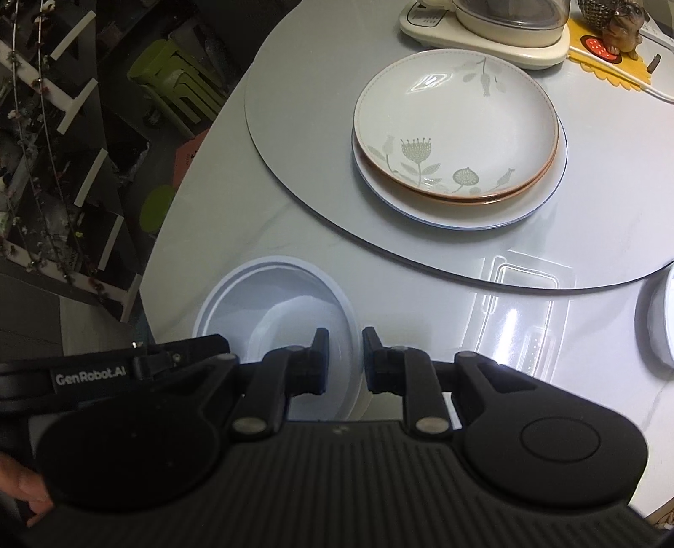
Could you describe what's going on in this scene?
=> A black gripper reaches over a pale table towards a plain white bowl. Nearby, a stack of dishes with a plant design on the top one sits on a raised round surface, with a small appliance behind it. Green plastic stools and some decorative branches can be seen off to the left.
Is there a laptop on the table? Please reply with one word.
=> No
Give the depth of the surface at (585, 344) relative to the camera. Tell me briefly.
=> 207 mm, roughly.
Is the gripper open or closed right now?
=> It is mostly closed, with a narrow gap between its fingers.
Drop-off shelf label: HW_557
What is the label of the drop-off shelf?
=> HW_557
